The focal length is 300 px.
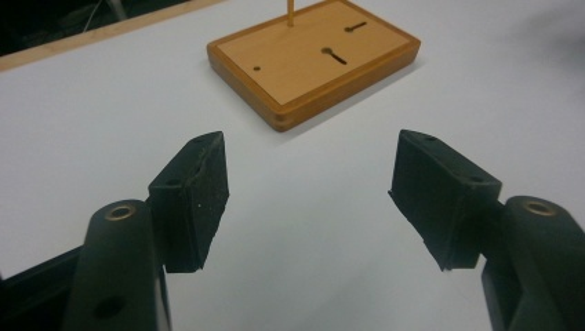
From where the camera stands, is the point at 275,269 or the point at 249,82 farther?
the point at 249,82

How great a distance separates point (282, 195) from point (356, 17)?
24.7 centimetres

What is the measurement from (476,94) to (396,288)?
220 mm

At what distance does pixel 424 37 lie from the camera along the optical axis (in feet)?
1.17

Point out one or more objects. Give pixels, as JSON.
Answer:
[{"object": "thin stick", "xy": [290, 13]}]

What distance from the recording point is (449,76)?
1.016ft

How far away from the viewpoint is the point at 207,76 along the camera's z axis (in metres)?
0.31

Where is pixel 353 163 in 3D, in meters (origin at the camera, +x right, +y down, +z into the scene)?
(0.048, -0.002, 0.237)

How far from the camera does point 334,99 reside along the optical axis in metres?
0.27

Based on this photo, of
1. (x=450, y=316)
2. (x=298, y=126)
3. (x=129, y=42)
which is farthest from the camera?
(x=129, y=42)

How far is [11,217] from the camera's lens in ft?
0.67

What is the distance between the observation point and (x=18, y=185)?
223mm

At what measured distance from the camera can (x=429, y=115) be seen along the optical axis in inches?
10.74

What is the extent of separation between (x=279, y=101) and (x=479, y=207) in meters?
0.20

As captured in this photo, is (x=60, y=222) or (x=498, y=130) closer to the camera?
(x=60, y=222)

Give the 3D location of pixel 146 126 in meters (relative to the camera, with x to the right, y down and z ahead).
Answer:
(-0.128, -0.035, 0.262)

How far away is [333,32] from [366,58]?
57 mm

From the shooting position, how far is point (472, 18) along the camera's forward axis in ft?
1.28
